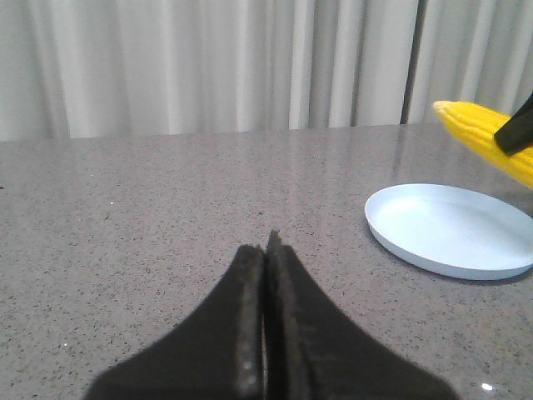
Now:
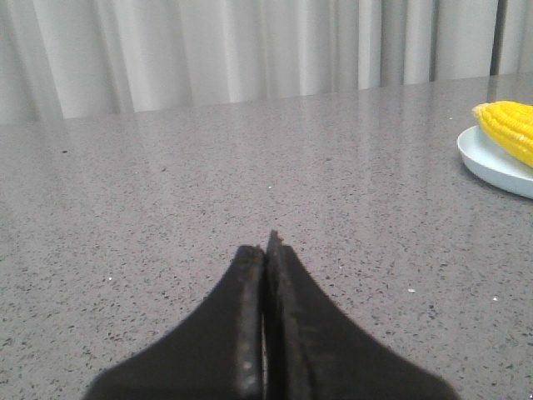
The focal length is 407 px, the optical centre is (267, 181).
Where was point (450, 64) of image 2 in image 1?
[368, 111]
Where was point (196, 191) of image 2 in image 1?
[140, 243]
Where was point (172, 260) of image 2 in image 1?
[121, 322]
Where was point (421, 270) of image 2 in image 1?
hidden
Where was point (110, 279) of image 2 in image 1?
[63, 343]
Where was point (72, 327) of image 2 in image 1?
[33, 393]
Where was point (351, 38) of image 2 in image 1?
[284, 83]
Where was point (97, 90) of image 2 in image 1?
[31, 112]
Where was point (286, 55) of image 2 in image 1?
[225, 93]
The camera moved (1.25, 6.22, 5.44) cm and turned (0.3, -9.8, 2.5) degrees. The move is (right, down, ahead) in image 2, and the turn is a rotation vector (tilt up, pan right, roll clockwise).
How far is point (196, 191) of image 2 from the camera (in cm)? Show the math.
Same point in image 1: (140, 243)
Lens distortion: small
Without the rotation = (140, 243) rotated by (-0.3, 9.8, -2.5) degrees = (216, 247)
Disparity in y = 247 − 191 = 56 px
Pixels from centre = 247 − 181 = 66 px
Depth = (focal length × move down − pixels from centre × move ahead) / disparity = (407 × 6.22 − 66 × 5.44) / 56 = (2531.54 − 359.04) / 56 = 2172.5 / 56 = 38.8 cm
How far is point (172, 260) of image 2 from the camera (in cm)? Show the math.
Same point in image 1: (121, 322)
Lens distortion: small
Without the rotation = (121, 322) rotated by (-0.3, 9.8, -2.5) degrees = (201, 323)
Disparity in y = 323 − 260 = 63 px
Pixels from centre = 323 − 181 = 142 px
Depth = (focal length × move down − pixels from centre × move ahead) / disparity = (407 × 6.22 − 142 × 5.44) / 63 = (2531.54 − 772.48) / 63 = 1759.06 / 63 = 27.9 cm
